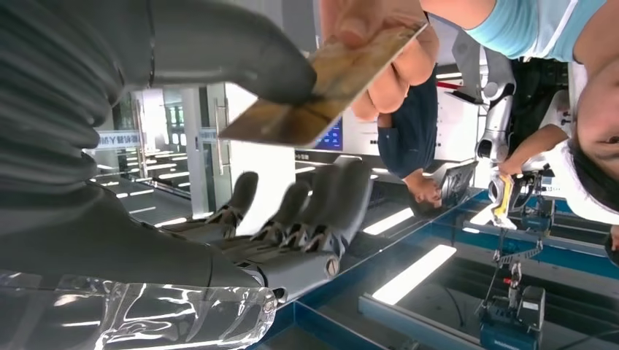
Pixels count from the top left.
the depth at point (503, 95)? Close to 1.398 m.
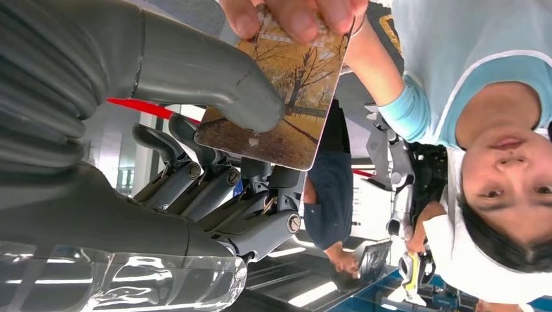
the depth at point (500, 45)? Close to 0.570 m.
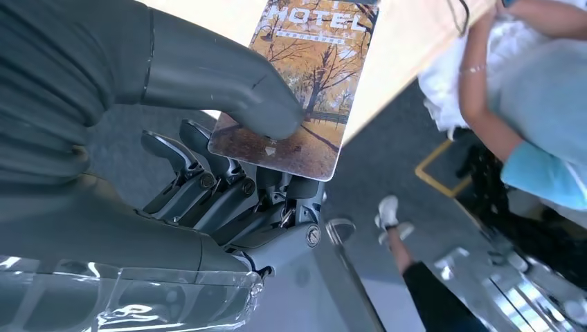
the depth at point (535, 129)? Close to 0.700 m.
